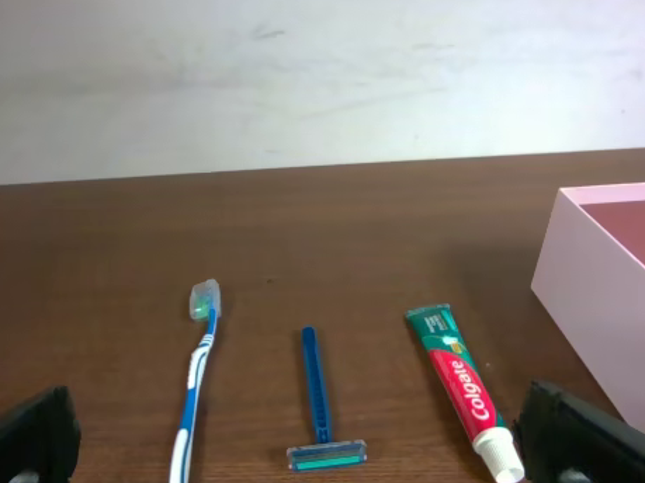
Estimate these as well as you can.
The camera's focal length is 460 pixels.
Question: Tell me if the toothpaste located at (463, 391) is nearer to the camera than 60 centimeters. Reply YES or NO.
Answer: YES

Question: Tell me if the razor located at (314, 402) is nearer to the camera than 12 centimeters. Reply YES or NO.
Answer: NO

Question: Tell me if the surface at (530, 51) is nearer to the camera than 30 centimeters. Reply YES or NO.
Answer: NO

